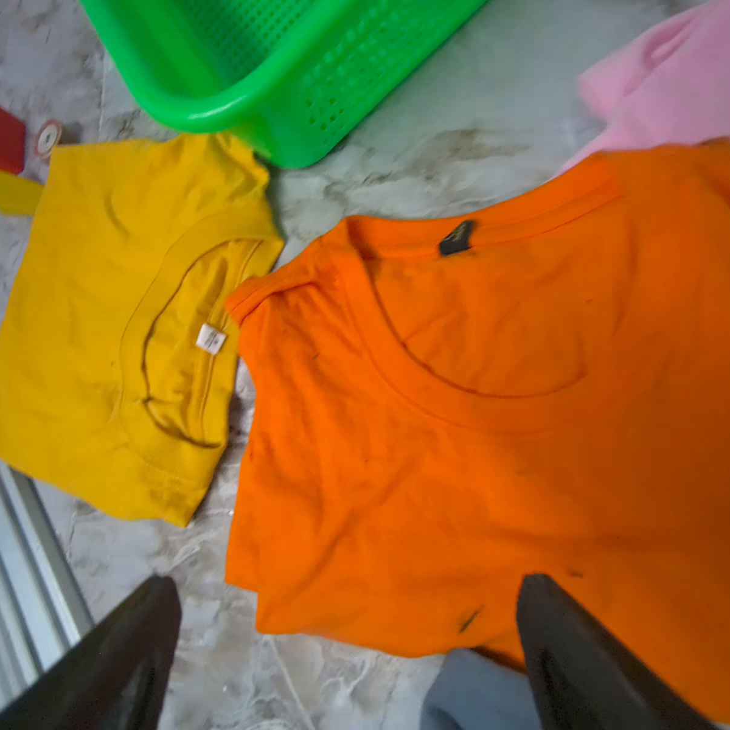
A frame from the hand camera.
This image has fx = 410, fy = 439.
| the orange t-shirt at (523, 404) forward offset from the gripper tips along the gripper's pointing direction | 11 centimetres. |
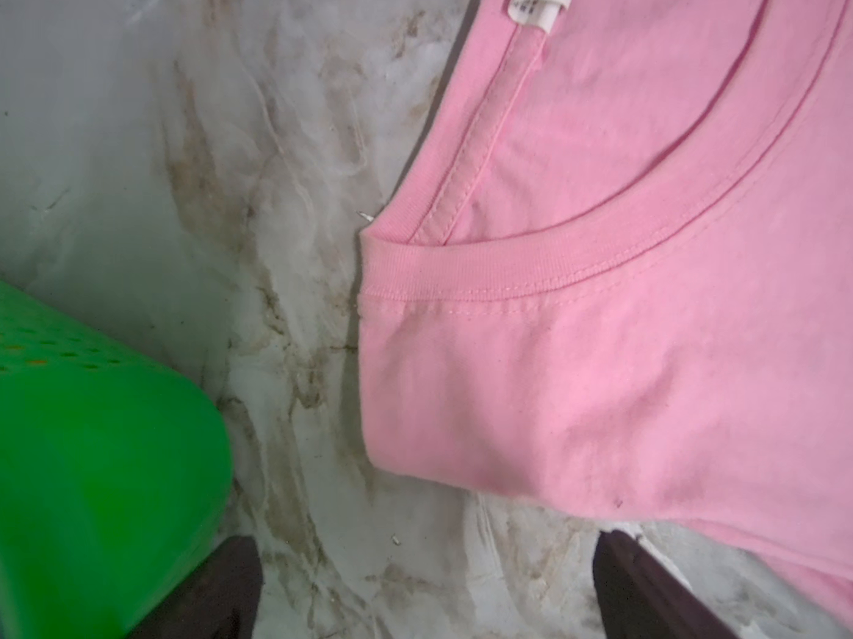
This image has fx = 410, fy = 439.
| the white label forward offset from the gripper tips along the gripper's pointing direction | 9 centimetres. |
